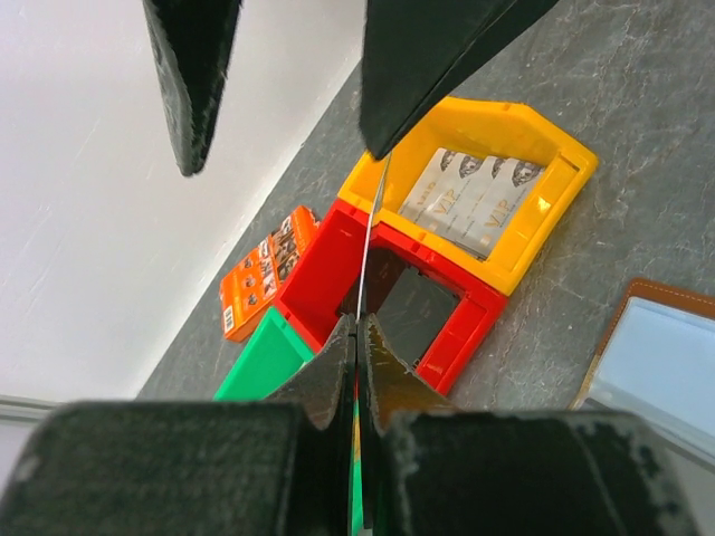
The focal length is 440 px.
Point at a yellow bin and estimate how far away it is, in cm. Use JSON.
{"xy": [473, 127], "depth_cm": 36.8}
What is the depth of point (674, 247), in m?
0.28
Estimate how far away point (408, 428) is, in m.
0.03
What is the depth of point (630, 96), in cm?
34.1
